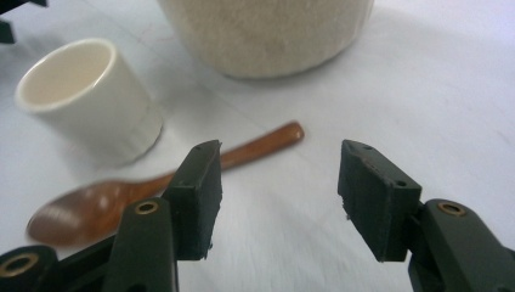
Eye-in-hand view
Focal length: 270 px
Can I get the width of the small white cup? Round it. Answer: 0.06 meters
